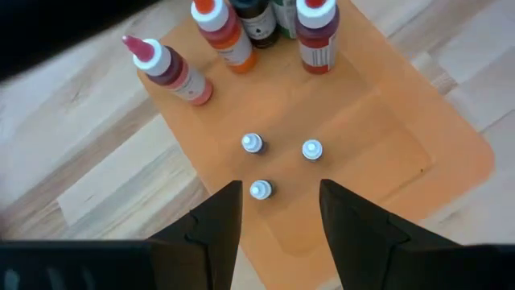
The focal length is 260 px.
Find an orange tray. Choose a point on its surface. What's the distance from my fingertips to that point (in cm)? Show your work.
Where the fingertips would meet: at (283, 193), depth ≈ 11.0 cm
Orange tray: at (386, 153), depth ≈ 24.5 cm
Ahead = object depth − fingertip depth = 24.5 − 11.0 = 13.5 cm
Right of the fingertips ≈ 11.0 cm
Down from the fingertips ≈ -1.4 cm
Total distance = √(ahead² + right² + down²) = √(13.5² + 11.0² + (-1.4)²) = 17.5 cm
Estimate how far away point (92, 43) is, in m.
0.353
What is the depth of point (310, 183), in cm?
25.9
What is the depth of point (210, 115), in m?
0.295
